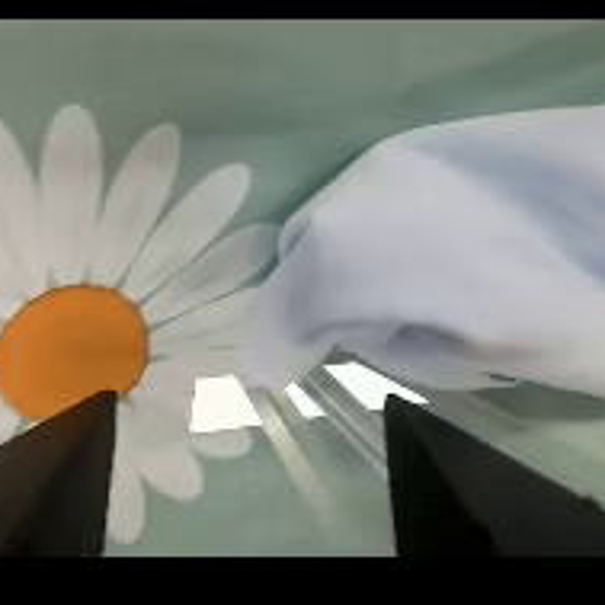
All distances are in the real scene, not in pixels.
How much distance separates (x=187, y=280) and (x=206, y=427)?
0.05 m

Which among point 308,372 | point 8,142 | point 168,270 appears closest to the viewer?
point 8,142

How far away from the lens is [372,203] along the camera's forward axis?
0.21 metres

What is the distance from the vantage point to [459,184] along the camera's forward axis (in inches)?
8.60

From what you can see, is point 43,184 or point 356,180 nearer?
point 43,184

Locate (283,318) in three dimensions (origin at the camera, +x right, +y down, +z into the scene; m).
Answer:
(-0.005, 0.004, 0.213)

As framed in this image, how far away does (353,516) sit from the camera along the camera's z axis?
26.0 cm

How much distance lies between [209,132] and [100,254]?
3.9 centimetres

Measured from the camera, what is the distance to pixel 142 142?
6.97 inches

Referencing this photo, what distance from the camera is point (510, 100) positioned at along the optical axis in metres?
0.22

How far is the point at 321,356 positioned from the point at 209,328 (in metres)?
0.04

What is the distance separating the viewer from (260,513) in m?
0.24

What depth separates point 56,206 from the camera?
0.17 m

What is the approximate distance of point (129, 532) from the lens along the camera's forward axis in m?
0.22

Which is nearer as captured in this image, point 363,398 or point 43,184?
point 43,184

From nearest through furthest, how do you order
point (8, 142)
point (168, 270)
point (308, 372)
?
point (8, 142) < point (168, 270) < point (308, 372)

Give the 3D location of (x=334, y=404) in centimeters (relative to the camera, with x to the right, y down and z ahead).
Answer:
(1.0, 3.1, 23.6)

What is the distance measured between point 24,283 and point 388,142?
0.10 meters

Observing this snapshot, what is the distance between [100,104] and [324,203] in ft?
0.21

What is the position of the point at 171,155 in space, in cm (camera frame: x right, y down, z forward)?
(-3.1, -3.5, 18.1)

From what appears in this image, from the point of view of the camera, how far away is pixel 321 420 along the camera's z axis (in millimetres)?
236

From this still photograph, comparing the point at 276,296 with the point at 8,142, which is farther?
the point at 276,296

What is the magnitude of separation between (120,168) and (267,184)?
3.9cm
